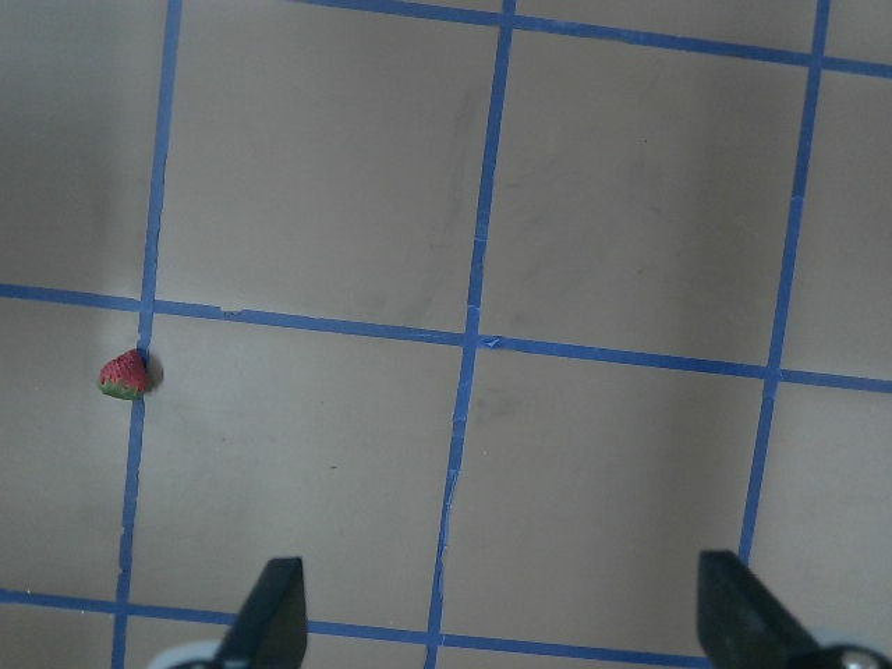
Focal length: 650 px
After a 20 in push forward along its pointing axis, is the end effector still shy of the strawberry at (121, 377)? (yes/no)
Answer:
No
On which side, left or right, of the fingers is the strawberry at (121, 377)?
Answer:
left
